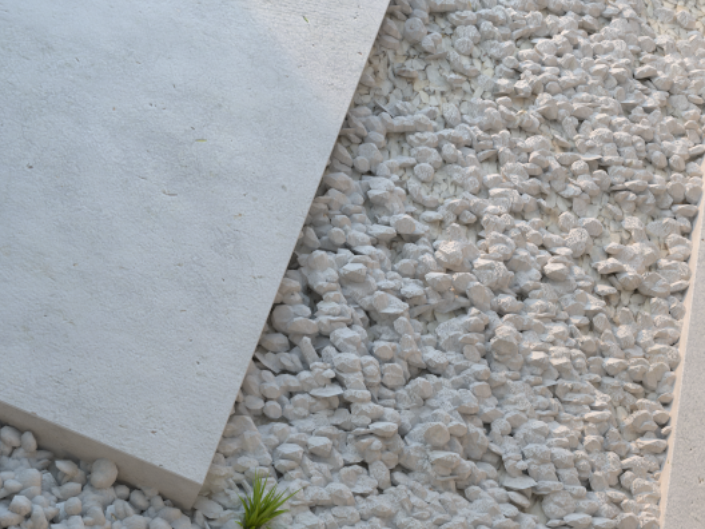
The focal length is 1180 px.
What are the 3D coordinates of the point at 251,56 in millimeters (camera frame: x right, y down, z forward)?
(-213, -433, 2511)

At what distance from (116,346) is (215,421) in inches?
8.5

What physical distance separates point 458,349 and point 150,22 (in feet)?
3.04

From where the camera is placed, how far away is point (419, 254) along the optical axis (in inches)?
96.7

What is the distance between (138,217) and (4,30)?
50 cm

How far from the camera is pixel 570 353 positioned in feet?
7.95

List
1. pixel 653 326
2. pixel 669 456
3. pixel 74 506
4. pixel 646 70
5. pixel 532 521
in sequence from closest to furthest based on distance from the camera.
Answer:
pixel 74 506 → pixel 532 521 → pixel 669 456 → pixel 653 326 → pixel 646 70

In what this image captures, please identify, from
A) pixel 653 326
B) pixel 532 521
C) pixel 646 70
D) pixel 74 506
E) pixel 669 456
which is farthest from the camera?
pixel 646 70

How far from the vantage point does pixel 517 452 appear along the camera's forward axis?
7.39 feet

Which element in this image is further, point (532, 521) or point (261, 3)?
point (261, 3)

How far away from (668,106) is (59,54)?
4.96 ft

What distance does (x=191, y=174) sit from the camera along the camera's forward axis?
2.28 m

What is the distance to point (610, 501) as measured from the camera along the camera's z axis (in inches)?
89.3

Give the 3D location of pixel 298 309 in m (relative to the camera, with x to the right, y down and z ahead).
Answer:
(-0.10, 0.09, 2.25)

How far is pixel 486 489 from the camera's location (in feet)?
7.15

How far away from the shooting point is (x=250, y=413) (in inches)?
83.7

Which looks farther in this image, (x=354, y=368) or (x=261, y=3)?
(x=261, y=3)

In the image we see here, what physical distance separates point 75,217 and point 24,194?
0.33 ft

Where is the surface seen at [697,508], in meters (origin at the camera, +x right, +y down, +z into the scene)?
(0.65, 0.46, 2.28)

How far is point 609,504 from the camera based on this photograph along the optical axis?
227 centimetres

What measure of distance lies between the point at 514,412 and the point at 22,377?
950 mm

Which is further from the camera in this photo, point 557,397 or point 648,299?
point 648,299

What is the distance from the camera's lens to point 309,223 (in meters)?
2.44
